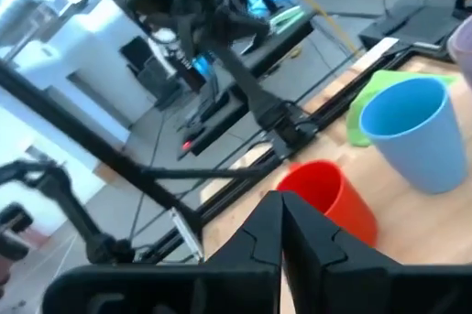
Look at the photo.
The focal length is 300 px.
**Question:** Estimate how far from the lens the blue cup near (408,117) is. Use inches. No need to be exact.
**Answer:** It's roughly 12 in from the lens.

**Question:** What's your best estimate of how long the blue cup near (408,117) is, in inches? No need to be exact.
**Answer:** I'd guess 5 in.

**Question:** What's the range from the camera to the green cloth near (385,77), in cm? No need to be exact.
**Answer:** Around 72 cm.

